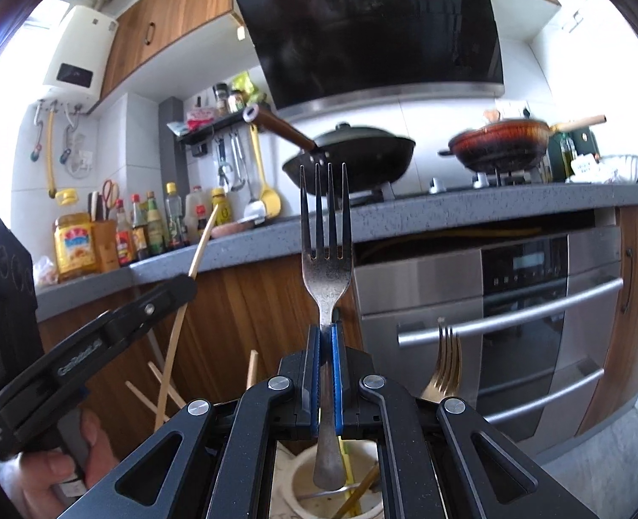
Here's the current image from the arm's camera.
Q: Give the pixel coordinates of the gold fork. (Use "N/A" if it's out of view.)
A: (445,365)
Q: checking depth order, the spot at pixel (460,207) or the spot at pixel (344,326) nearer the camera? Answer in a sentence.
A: Comparing the spot at pixel (460,207) with the spot at pixel (344,326), the nearer to the camera is the spot at pixel (460,207).
